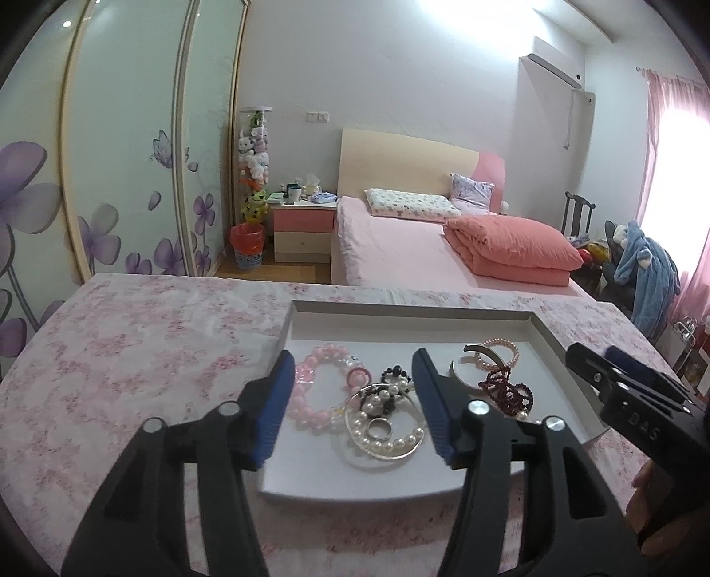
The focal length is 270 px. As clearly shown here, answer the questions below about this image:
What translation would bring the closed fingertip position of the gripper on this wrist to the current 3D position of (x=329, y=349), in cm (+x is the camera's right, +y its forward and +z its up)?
(-2.5, 13.8, -2.5)

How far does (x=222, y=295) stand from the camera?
13.64 inches

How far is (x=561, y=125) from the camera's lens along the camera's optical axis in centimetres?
185.4

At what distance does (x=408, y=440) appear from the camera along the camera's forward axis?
192mm

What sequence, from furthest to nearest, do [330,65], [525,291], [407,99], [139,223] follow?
[407,99]
[330,65]
[525,291]
[139,223]

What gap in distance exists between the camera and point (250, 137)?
165.2 centimetres

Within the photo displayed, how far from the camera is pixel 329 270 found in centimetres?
199.8

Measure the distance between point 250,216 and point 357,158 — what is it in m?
0.940

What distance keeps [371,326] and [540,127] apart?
9.645 feet

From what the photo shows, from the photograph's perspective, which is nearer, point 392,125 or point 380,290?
point 380,290

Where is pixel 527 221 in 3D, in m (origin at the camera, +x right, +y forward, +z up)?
(0.975, 1.274, 0.382)

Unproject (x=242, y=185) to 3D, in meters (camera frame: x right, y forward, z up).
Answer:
(-0.860, 1.864, 0.798)

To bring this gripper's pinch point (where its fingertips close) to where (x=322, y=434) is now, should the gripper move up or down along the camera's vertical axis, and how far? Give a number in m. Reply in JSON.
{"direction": "down", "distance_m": 0.081}

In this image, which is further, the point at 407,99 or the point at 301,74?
the point at 407,99

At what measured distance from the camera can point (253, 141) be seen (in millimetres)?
1671

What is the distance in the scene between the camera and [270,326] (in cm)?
30.6

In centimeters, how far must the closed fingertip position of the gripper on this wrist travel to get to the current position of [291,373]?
3.4

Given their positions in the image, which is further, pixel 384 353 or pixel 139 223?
pixel 139 223

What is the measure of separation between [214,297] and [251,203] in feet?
5.853

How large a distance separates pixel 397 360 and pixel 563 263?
4.464ft

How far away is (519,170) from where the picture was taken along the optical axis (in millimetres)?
2113

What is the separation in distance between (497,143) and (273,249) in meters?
2.199

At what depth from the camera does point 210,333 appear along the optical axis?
27.9 cm

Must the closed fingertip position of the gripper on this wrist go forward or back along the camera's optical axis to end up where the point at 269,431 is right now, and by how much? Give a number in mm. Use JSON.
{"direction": "back", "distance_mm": 57}

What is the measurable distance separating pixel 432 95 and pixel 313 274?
5.801 feet

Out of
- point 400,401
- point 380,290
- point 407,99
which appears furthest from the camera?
point 407,99

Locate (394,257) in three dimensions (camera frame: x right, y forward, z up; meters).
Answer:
(0.190, 1.262, 0.152)
